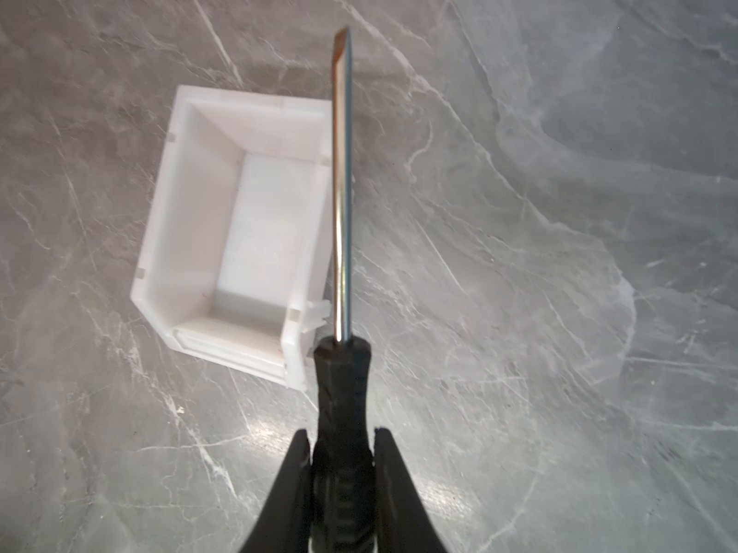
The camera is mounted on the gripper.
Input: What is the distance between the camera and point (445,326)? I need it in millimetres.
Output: 248
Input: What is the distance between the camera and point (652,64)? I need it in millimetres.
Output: 240
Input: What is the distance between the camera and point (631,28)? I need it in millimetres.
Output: 244
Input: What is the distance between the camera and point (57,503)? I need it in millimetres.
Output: 288
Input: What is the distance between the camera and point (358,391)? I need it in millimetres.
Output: 83
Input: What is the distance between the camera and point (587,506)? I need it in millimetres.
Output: 228
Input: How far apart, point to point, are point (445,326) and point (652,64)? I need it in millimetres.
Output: 234
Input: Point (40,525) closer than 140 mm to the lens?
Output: no
